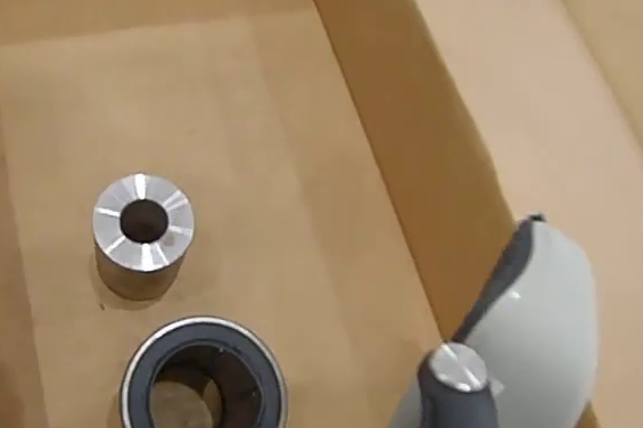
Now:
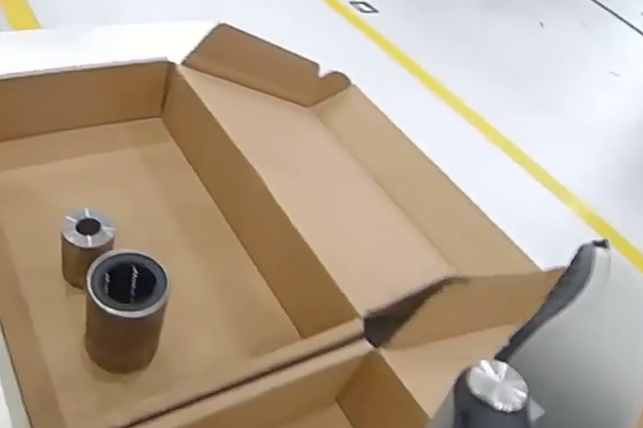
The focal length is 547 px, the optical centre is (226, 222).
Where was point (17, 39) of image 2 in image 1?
out of view
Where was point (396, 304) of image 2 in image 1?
out of view
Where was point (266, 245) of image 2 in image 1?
[457, 266]
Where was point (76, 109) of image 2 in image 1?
out of view
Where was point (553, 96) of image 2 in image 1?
out of view
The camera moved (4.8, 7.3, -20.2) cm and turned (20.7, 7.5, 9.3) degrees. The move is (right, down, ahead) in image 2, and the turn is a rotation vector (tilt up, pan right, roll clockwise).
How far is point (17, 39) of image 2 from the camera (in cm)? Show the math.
In image 1: out of view, so can't triangulate
Depth ≈ 61.3 cm
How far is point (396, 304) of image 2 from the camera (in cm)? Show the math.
In image 1: out of view, so can't triangulate
Depth ≈ 35.0 cm
